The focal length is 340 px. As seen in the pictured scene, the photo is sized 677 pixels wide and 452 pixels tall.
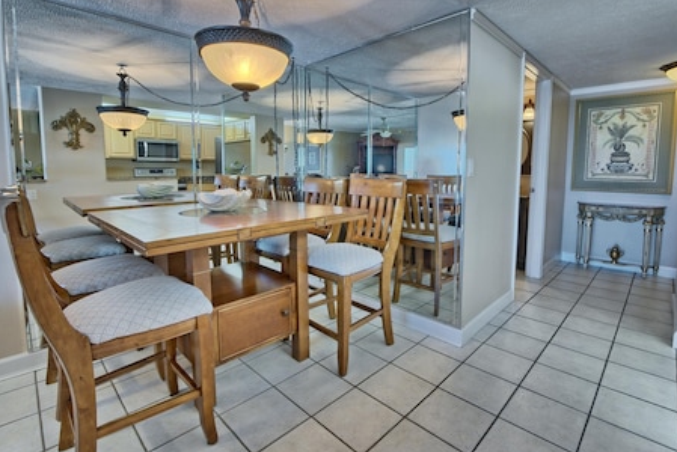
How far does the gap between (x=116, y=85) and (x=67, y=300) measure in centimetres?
221

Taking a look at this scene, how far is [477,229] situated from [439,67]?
1.41 meters

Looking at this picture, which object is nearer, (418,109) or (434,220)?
(434,220)

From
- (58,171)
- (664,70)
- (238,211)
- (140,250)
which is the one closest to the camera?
(140,250)

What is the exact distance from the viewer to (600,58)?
109 inches

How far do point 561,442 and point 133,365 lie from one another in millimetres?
1822

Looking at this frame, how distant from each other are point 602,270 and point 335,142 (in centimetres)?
331

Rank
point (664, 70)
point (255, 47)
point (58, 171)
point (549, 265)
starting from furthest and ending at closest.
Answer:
point (549, 265) > point (664, 70) > point (58, 171) > point (255, 47)

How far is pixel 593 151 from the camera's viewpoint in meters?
3.88

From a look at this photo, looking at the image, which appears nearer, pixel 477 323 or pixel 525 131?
pixel 477 323

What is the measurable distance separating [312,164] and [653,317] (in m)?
3.17

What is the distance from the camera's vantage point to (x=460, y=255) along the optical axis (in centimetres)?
224

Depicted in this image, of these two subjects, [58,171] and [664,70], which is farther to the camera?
[664,70]

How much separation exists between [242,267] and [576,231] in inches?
157

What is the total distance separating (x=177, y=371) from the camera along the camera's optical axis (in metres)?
1.57

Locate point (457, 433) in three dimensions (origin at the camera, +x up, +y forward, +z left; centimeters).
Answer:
(-87, 154, -50)

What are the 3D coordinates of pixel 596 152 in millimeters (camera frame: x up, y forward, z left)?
(863, 3865, -2934)

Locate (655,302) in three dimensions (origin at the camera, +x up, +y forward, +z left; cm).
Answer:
(-62, 299, -268)

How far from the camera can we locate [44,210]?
220cm

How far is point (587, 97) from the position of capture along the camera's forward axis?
3.79 m

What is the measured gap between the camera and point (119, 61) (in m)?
2.64

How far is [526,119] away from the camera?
14.0ft

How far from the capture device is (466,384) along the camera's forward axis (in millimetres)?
1862
